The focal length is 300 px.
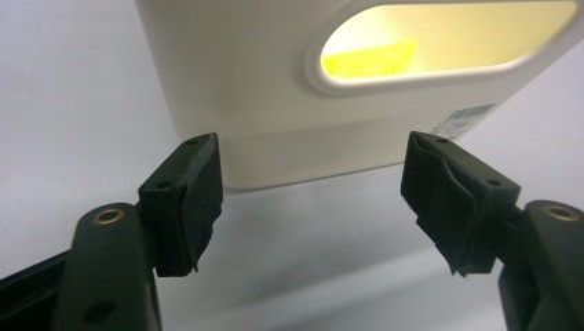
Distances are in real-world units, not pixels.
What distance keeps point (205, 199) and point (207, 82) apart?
0.033 m

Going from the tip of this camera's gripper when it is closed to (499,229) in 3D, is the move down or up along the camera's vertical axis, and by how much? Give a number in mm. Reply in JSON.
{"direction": "down", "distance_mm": 21}

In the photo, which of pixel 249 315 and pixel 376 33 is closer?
pixel 249 315

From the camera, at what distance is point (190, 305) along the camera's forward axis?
13.0 cm

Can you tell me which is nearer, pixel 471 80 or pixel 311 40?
pixel 311 40

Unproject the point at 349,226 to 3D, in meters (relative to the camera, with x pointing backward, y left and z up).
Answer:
(-0.162, -0.031, -0.033)

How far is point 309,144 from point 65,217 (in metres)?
0.119

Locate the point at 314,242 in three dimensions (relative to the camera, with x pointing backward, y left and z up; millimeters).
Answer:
(-154, -12, -39)

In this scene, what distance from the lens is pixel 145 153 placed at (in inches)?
6.40

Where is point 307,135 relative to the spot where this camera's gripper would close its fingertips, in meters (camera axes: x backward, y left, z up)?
(-0.008, -0.001, 0.007)

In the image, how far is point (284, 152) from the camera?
12.5 cm

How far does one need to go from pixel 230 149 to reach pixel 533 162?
8.79 inches

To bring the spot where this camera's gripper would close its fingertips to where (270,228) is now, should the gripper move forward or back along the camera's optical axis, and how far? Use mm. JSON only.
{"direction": "forward", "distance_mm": 46}

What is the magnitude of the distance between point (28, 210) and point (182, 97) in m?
0.107

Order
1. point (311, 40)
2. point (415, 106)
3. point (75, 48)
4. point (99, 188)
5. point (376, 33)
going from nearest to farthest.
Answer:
point (311, 40)
point (415, 106)
point (99, 188)
point (75, 48)
point (376, 33)

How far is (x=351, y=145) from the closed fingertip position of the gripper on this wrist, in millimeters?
36

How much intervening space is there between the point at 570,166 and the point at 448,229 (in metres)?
0.208

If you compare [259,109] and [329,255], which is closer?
[259,109]

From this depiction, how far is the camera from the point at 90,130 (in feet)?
0.539

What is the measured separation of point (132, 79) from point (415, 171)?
6.90 inches

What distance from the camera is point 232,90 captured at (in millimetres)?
85

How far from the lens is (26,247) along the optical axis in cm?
13.1

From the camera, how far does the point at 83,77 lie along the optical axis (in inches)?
7.12

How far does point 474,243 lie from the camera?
0.077 metres

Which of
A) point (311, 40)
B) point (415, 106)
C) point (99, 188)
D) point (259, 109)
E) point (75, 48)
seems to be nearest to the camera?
point (311, 40)

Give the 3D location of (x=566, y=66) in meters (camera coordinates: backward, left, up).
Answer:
(-0.284, -0.263, 0.095)

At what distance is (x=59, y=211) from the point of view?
14.0cm
